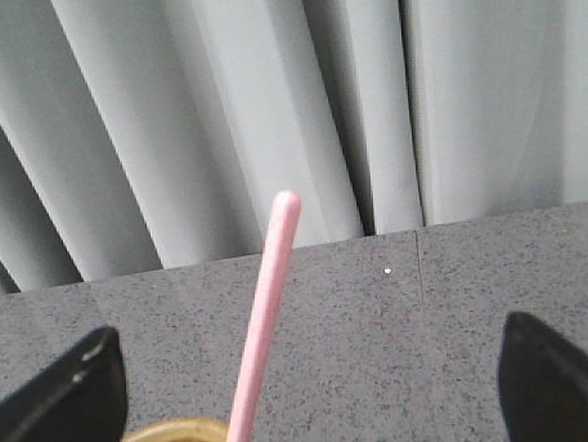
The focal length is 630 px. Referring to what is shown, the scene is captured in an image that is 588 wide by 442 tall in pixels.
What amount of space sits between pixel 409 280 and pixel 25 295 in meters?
0.36

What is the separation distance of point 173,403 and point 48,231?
0.859ft

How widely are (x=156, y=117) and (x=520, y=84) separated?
0.29 metres

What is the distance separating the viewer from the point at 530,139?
51.1cm

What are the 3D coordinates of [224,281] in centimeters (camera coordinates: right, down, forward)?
(-5.8, 5.1, 53.7)

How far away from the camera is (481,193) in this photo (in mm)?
517

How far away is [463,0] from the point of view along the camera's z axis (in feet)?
1.43

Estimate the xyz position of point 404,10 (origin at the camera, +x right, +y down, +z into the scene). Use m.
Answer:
(0.080, -0.151, 0.451)

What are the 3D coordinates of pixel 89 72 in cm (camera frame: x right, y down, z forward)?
(-15.3, -11.1, 47.5)

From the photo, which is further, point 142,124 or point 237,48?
point 142,124

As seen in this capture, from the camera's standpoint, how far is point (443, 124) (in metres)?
0.48

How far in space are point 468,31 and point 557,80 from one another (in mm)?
99

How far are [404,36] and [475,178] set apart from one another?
0.422 ft

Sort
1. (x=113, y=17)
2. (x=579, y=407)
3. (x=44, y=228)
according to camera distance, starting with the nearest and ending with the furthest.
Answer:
(x=579, y=407), (x=113, y=17), (x=44, y=228)

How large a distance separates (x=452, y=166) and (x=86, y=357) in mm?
433

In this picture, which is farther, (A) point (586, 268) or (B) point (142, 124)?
(B) point (142, 124)

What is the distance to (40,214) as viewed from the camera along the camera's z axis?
23.82 inches

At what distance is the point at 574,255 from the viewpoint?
0.45m

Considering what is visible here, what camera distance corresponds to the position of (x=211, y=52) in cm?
49.1

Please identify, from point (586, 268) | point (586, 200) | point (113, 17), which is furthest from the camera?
point (586, 200)

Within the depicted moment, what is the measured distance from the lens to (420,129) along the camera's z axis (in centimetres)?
49.2

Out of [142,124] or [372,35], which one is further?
[142,124]

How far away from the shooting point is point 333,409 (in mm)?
394
